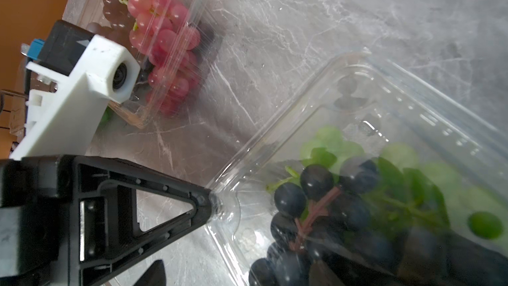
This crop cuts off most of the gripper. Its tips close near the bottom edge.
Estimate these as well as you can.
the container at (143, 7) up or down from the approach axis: Up
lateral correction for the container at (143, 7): Left
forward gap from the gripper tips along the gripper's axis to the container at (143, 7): 7 inches
